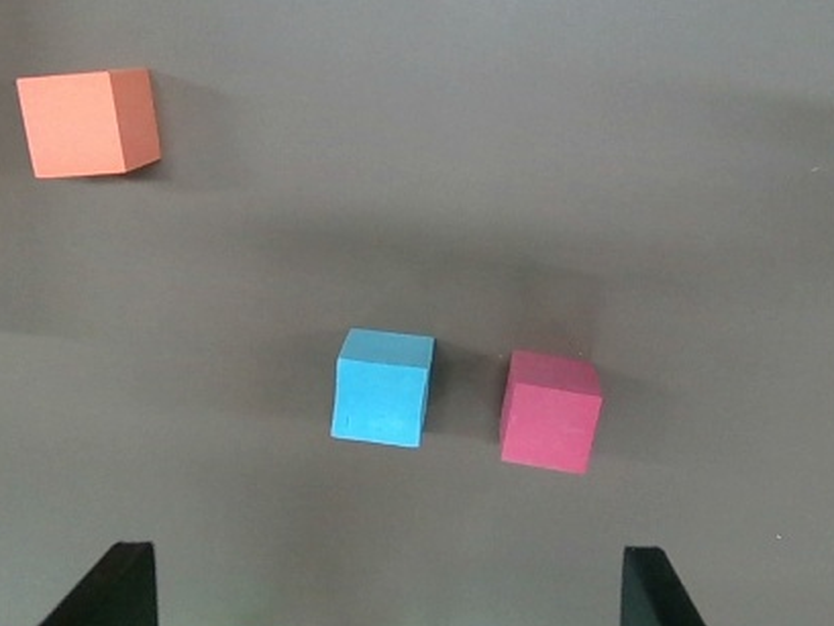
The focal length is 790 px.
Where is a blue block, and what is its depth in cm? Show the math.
Location: (384, 368)
Endpoints: (374, 441), (388, 333)
Span in the image = sqrt((388 - 374)^2 + (441 - 333)^2) = 109 px
Real span ≈ 7.5 cm
Depth = focal length * real span / span in the image = 790 * 7.5 / 109 = 54.4 cm
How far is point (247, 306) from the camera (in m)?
0.582
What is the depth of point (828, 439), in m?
0.589
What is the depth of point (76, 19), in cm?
53.0
